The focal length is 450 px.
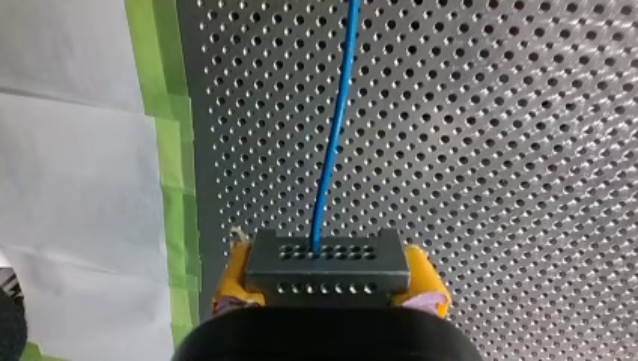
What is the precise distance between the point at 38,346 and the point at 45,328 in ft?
0.16

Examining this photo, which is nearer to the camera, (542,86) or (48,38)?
(542,86)

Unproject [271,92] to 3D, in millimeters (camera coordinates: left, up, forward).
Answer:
(47, 97, 436)

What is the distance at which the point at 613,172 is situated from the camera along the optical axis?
0.42 m

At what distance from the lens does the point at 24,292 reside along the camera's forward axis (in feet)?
2.28

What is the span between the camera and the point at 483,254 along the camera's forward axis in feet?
1.58

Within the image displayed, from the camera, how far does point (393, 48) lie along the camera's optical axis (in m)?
0.40

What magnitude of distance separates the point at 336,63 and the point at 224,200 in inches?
7.84

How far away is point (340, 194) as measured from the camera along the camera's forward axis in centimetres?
47.7

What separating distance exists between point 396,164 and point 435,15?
0.14 metres

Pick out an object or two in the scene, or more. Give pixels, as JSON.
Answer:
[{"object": "blue cable", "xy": [336, 128]}, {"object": "dark grey connector", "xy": [327, 263]}]

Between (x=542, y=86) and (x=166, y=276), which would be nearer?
(x=542, y=86)

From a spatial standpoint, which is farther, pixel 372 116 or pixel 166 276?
pixel 166 276

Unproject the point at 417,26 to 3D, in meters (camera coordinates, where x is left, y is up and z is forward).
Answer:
(-0.083, 0.143, 0.388)

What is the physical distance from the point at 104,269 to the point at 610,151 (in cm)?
60.3

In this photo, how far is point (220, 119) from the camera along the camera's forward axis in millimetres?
462

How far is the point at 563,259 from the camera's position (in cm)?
46.8

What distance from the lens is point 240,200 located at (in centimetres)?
50.3
